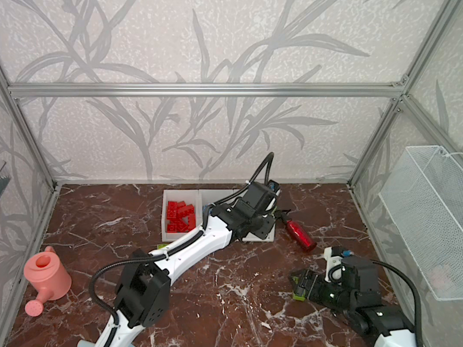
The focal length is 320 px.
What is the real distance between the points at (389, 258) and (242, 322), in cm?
57.3
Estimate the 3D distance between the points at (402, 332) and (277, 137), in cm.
74.9
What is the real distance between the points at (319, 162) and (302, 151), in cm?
9.6
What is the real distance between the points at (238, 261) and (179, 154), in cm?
44.8
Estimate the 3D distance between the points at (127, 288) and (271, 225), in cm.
41.1
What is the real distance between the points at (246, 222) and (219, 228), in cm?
7.4
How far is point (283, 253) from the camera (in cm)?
103.4
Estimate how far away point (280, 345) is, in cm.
84.6
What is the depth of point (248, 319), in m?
0.895
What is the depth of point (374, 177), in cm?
115.8
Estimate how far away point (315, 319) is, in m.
0.893
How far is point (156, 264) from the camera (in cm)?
57.2
